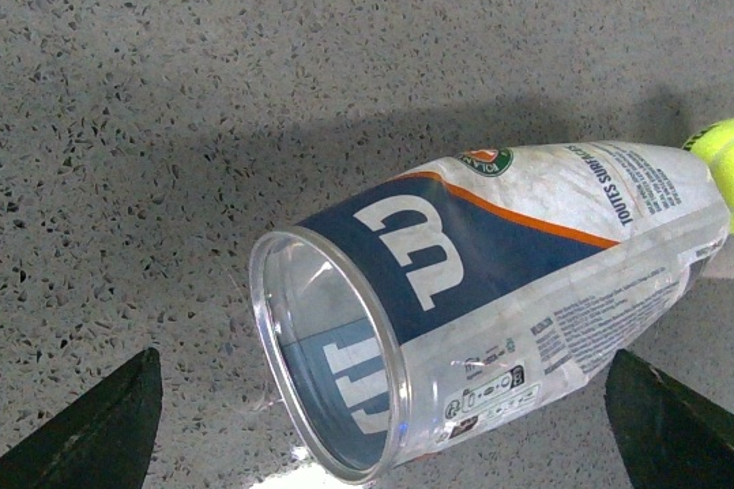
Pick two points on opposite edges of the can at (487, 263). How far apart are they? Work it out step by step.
True size ≈ 7.8 cm
Edges: (441, 158), (548, 401)
Apparent size = √((548 - 441)² + (401 - 158)²) = 266 px
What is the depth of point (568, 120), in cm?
29.2
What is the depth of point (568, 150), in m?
0.19
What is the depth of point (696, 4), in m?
0.37
